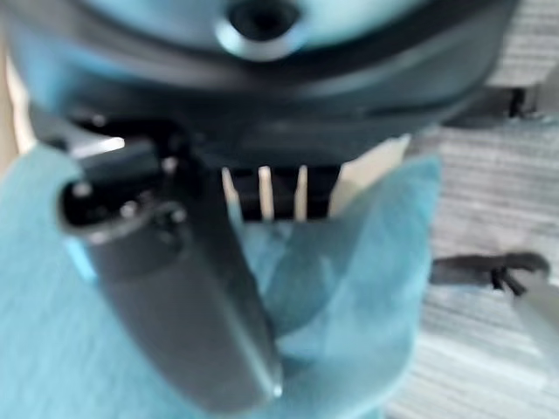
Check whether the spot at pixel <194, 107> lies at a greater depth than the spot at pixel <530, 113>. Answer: nope
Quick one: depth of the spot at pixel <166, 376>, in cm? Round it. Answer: 8
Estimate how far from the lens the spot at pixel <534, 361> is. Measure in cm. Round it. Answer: 55
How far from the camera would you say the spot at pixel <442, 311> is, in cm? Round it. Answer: 61
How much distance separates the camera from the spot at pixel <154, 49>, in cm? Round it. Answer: 4
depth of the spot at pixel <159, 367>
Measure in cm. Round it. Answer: 8
